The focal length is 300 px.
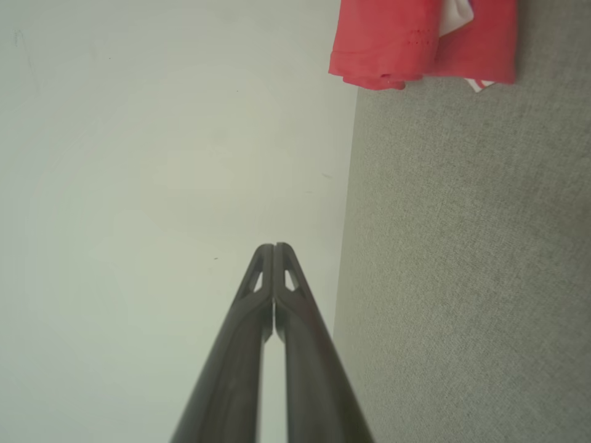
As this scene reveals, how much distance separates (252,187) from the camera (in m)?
0.516

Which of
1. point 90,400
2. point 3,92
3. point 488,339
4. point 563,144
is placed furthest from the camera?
point 90,400

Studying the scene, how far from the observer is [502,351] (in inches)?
6.51

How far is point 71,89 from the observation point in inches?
16.86

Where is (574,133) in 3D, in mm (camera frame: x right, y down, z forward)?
(120, -38, 133)

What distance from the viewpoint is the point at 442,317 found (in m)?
0.219

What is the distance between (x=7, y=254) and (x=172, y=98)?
378mm

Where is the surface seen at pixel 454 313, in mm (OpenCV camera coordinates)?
(109, 64, 207)

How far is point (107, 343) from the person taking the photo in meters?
0.533

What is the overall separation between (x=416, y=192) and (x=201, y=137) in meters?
0.346

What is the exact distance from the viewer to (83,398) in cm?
56.0

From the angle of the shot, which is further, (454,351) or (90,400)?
(90,400)

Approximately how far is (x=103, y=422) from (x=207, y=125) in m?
0.639

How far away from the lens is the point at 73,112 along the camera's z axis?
1.432ft

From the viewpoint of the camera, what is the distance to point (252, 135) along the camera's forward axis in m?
0.493

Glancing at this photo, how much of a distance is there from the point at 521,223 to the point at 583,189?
0.033m

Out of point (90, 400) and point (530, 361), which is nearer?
point (530, 361)
